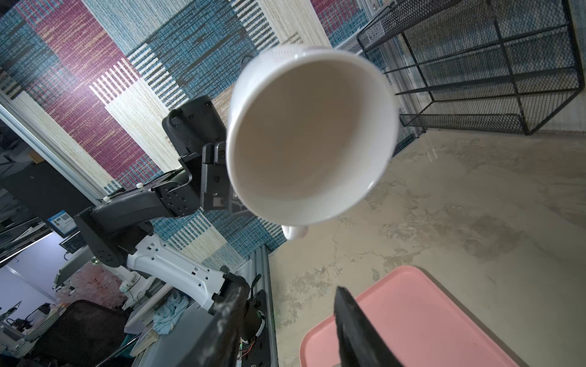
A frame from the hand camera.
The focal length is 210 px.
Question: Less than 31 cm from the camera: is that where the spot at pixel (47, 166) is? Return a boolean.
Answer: false

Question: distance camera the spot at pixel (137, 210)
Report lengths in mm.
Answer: 348 mm

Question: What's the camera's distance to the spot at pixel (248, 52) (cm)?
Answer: 63.5 cm

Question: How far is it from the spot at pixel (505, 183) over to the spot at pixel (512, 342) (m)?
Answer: 0.284 m

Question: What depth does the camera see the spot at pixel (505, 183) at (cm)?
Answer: 40.8 cm

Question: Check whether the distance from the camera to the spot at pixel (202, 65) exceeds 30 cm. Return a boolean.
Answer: true

